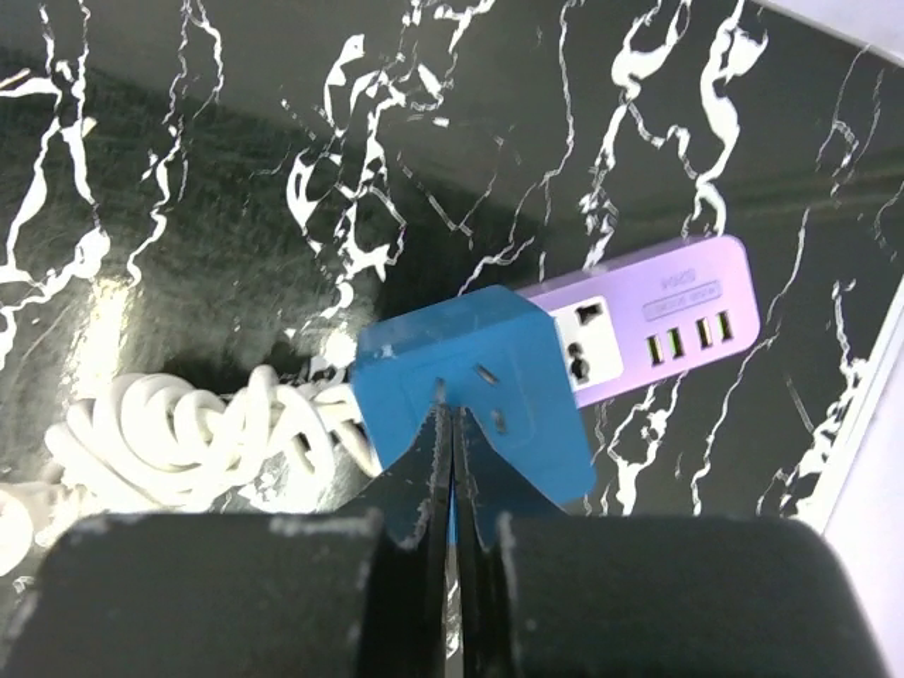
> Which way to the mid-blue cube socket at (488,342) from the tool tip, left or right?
right
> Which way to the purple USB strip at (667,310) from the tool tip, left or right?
right
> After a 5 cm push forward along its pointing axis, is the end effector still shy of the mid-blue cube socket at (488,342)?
No.
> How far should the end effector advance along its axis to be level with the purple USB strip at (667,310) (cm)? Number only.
7.1
